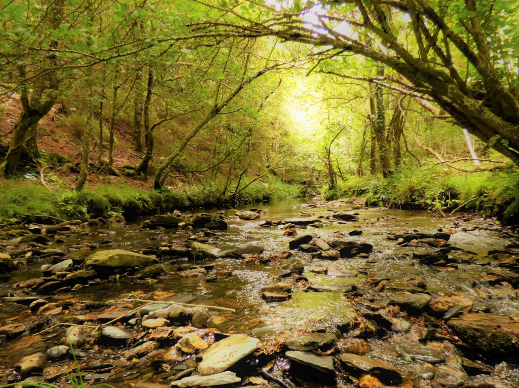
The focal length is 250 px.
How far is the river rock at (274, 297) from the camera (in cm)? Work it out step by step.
Endpoints: (261, 294), (290, 297)
True span ≈ 35.6 cm
Span in the image = √((290 - 261)² + (297 - 294)²) = 29 px
Depth = focal length · true span / span in the image = 250 · 35.6 / 29 = 306.9 cm
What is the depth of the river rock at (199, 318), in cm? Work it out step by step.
Endpoints: (199, 307), (199, 327)
True span ≈ 20.3 cm
Span in the image = 327 - 307 = 20 px
Depth = focal length · true span / span in the image = 250 · 20.3 / 20 = 253.8 cm
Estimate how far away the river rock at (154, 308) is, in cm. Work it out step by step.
Endpoints: (139, 314), (168, 304)
True span ≈ 32.3 cm
Span in the image = √((168 - 139)² + (314 - 304)²) = 31 px
Depth = focal length · true span / span in the image = 250 · 32.3 / 31 = 260.5 cm
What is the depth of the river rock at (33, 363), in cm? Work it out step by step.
Endpoints: (15, 370), (46, 359)
True span ≈ 24.2 cm
Span in the image = √((46 - 15)² + (370 - 359)²) = 33 px
Depth = focal length · true span / span in the image = 250 · 24.2 / 33 = 183.3 cm
